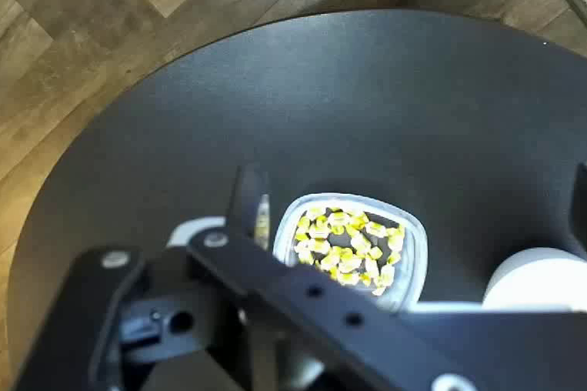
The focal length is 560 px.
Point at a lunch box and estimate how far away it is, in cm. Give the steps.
Pixel: (415, 254)
Opposite edges: (286, 211), (426, 272)
Apparent size = sqrt((426 - 286)^2 + (272 - 211)^2) = 153 px
Real size ≈ 18.8 cm
Distance = focal length * real size / apparent size = 560 * 18.8 / 153 = 68.8 cm
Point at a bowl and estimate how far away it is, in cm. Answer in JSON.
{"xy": [549, 285], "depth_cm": 65.0}
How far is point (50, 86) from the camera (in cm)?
165.8
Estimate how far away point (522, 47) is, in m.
0.617
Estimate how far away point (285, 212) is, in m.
0.712
